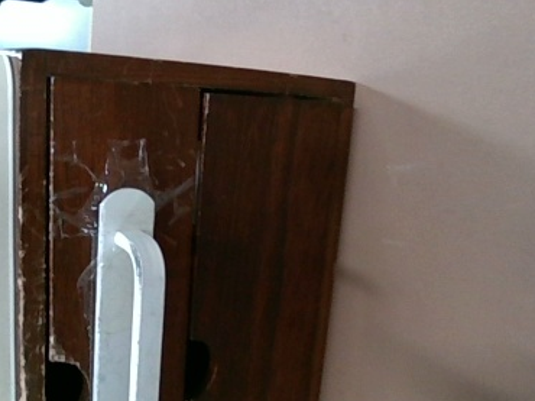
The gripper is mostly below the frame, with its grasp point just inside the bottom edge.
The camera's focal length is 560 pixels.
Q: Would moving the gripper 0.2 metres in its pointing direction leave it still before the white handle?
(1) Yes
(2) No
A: 2
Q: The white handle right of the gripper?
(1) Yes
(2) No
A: 2
